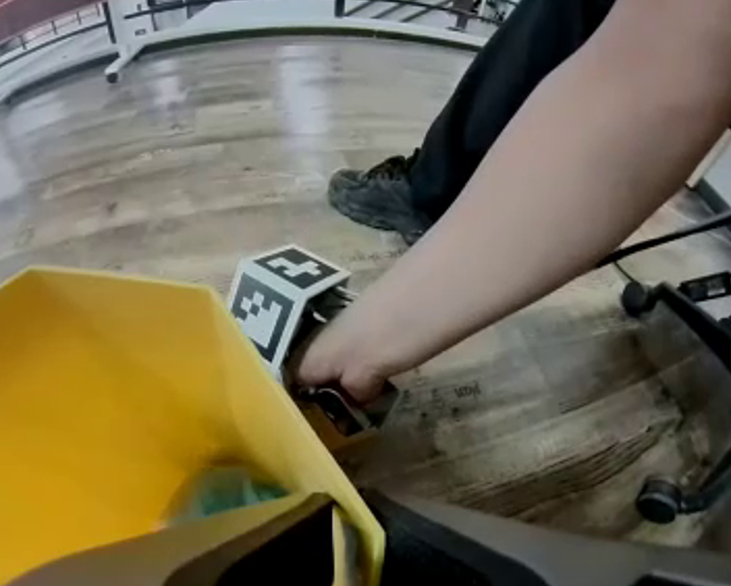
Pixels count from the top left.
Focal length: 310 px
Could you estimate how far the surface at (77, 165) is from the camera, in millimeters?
654mm
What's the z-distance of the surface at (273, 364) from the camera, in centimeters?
22.0cm
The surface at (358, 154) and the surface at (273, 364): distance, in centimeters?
68.0cm
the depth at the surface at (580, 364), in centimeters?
46.2cm
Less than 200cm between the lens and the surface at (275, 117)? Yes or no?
Yes
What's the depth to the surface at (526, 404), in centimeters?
40.5cm
